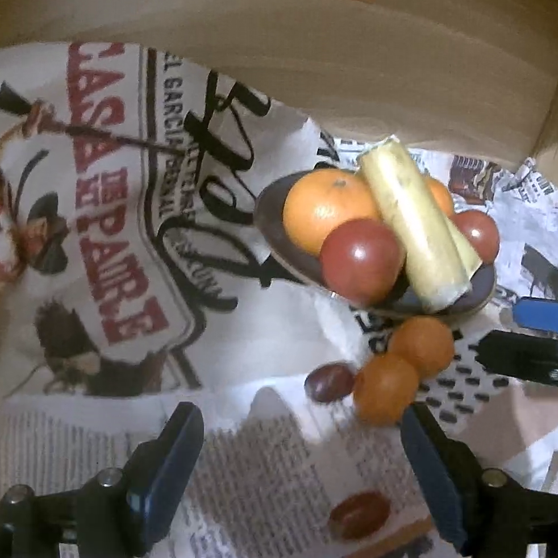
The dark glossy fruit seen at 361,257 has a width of 4.2 centimetres.
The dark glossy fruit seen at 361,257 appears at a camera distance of 16.7 centimetres.
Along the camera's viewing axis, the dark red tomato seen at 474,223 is 23.2 centimetres out.
